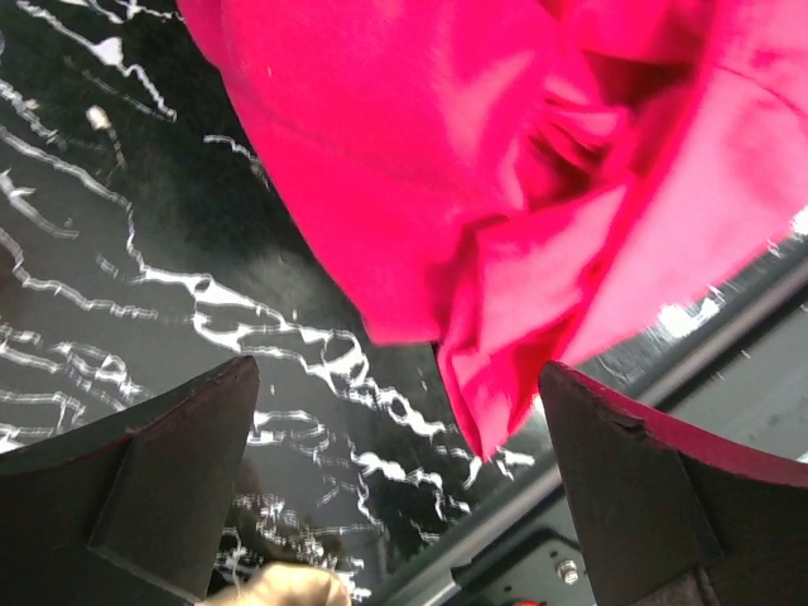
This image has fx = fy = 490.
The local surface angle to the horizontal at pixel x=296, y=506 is 0°.
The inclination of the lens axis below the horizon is 59°.
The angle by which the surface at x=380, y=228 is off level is 26°.
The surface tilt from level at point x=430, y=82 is 9°.
